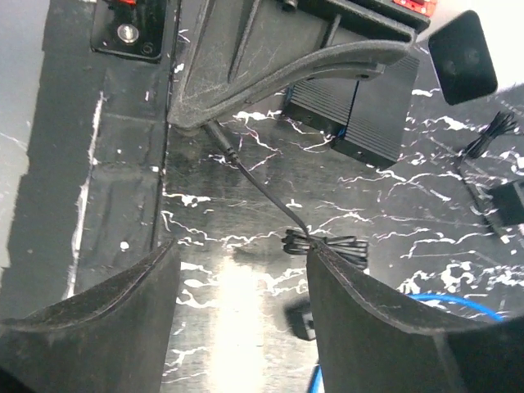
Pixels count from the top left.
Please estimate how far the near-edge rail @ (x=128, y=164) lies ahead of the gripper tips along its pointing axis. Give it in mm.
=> 164 mm in the pointing direction.
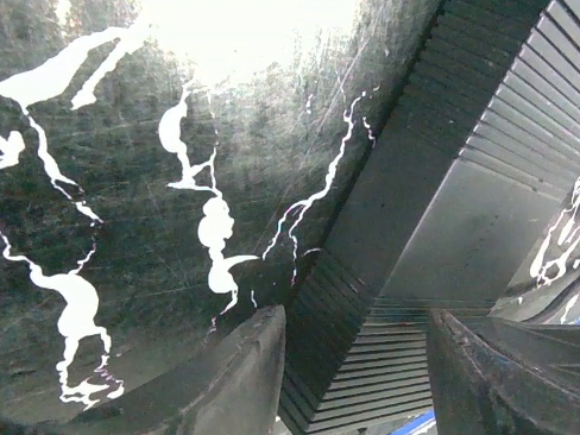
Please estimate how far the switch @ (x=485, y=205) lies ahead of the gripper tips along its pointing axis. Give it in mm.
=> 16 mm in the pointing direction.
